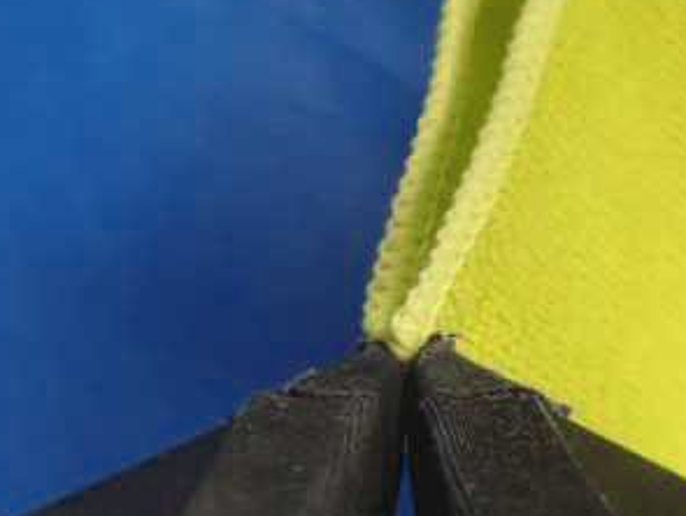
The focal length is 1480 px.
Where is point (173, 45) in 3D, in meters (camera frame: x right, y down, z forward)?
(-0.026, -0.033, 0.230)

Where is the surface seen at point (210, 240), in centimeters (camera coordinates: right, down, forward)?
(-1.9, -0.2, 21.5)

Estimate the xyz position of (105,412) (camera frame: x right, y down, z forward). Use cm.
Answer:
(-3.3, 2.1, 20.5)

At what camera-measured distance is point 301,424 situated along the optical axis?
0.367 ft

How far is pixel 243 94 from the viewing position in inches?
8.85

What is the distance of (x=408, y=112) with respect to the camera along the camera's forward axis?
0.220m

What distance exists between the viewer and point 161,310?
21.1 centimetres

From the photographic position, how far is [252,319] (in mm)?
209

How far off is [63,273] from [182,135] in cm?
2.7

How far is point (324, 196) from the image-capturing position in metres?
0.216

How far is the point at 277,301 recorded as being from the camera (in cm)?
21.0

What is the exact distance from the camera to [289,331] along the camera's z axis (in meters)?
0.207

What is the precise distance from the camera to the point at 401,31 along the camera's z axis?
22.6 cm

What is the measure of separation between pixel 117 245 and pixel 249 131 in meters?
0.026
